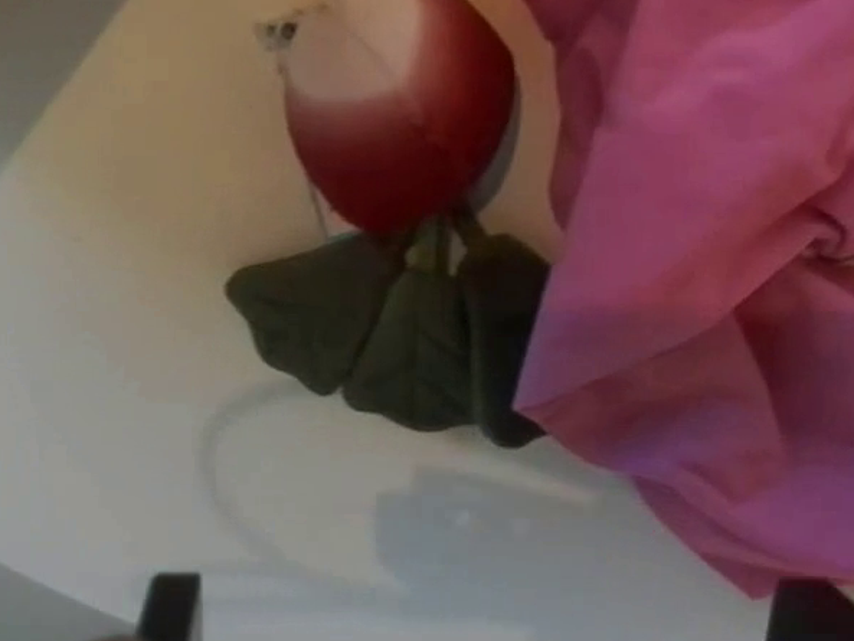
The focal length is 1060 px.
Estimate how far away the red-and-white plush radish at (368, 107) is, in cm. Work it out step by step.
True size ≈ 8.4 cm
Endpoints: (289, 138), (510, 53)
Size in the image = √((510 − 289)² + (138 − 53)²) = 237 px
Depth = focal length × true size / size in the image = 1060 × 8.4 / 237 = 37.6 cm
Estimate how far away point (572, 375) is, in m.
0.38
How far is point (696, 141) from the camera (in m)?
0.33
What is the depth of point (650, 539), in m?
0.46
